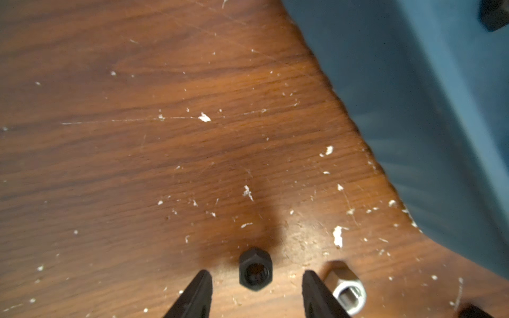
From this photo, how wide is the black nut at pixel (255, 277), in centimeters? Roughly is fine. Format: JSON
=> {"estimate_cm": 2}
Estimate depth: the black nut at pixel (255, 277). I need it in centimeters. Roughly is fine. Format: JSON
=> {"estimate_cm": 11}
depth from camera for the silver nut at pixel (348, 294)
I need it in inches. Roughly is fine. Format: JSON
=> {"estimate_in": 5}
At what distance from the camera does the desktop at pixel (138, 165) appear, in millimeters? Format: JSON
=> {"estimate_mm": 104}
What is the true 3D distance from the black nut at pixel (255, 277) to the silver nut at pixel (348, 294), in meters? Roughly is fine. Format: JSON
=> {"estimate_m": 0.06}
